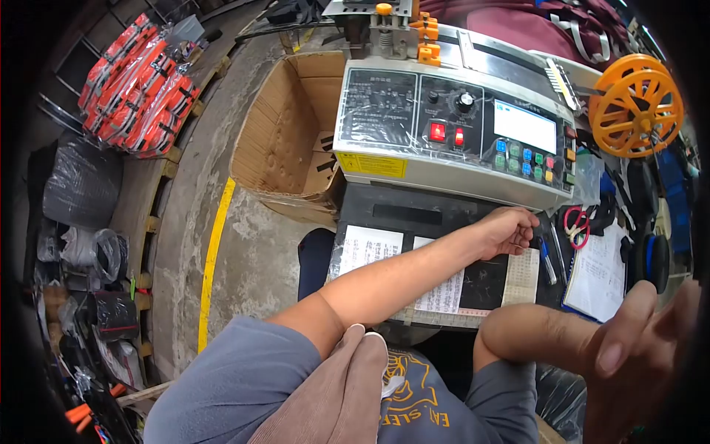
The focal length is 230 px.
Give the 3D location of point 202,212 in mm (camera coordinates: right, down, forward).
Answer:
(-1041, -101, 1234)

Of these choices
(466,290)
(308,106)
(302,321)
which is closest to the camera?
(302,321)

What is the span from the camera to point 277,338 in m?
0.199

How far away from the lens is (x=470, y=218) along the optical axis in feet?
1.271

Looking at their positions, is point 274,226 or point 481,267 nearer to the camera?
point 481,267

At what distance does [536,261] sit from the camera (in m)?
0.354

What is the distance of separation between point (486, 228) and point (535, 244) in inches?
6.94

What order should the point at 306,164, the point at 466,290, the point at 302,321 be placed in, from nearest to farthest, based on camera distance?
the point at 302,321
the point at 466,290
the point at 306,164

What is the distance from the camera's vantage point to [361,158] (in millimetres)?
317

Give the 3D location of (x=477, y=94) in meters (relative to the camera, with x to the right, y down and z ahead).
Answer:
(0.168, -0.191, 0.253)

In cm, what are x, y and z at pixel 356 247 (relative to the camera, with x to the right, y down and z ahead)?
(-0.7, 3.4, 39.7)

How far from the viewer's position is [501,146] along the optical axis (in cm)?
26.1

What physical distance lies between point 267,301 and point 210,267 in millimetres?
437

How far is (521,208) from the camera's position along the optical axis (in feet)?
1.122

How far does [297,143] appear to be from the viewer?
0.750 metres

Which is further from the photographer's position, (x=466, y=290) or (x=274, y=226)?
(x=274, y=226)

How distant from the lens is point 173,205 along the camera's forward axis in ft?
4.303

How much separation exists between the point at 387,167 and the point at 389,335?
87.1 centimetres

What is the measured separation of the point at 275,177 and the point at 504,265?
0.638 m

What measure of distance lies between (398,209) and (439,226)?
81 mm

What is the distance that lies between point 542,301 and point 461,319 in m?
0.186

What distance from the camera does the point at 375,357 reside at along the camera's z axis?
251mm

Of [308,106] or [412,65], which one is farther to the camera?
[308,106]
